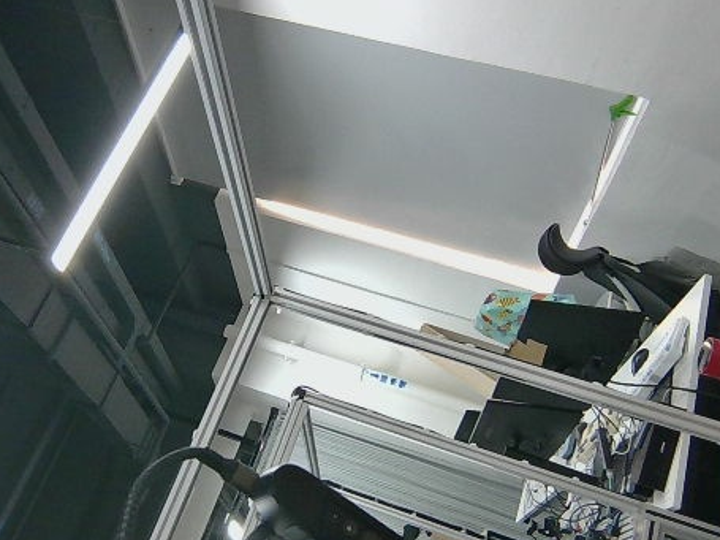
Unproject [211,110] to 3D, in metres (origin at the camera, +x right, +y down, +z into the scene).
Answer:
(-0.208, -0.223, 1.016)

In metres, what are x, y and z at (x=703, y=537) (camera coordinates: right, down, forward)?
(0.857, 0.671, 1.870)

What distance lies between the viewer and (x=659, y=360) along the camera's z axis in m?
2.27

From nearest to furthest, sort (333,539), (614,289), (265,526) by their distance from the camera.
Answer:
(333,539) < (265,526) < (614,289)

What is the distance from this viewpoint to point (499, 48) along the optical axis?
334.3cm

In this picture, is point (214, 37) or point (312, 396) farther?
point (312, 396)

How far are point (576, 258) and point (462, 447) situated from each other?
987 mm

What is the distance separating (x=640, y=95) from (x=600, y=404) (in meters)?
2.30

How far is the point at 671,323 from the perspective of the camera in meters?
2.39

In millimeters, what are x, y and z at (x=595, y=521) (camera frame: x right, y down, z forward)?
(700, 750, 2204)

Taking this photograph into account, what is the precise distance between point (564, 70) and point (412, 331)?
2.26m

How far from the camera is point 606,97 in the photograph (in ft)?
11.47

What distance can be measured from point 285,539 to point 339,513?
3.9 cm

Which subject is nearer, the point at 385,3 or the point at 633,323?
the point at 633,323

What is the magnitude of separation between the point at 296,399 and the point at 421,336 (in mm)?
730

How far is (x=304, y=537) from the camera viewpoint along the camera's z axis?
14.39 inches

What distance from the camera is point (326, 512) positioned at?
36.8cm

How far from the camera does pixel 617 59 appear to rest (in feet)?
10.47

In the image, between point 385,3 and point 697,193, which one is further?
point 697,193

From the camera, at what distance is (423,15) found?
10.903 feet

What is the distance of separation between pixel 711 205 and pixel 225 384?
10.114ft

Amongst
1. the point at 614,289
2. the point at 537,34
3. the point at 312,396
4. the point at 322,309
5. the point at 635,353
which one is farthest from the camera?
the point at 537,34

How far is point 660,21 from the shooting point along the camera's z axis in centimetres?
298.8
